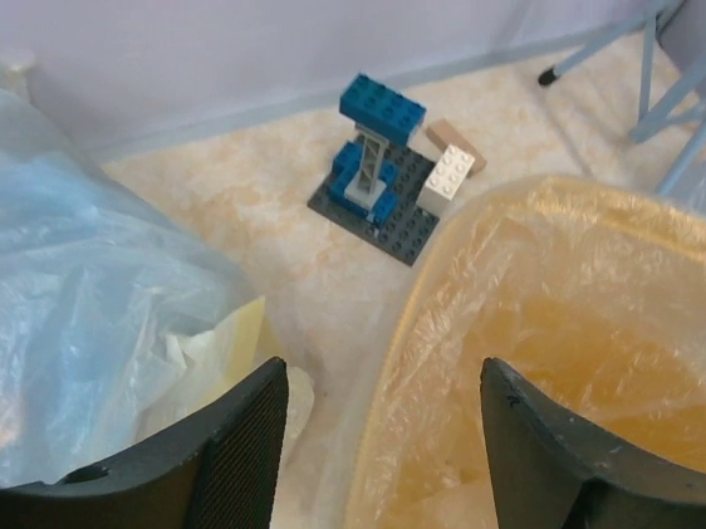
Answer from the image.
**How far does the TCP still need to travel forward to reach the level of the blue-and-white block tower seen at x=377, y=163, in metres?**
0.340

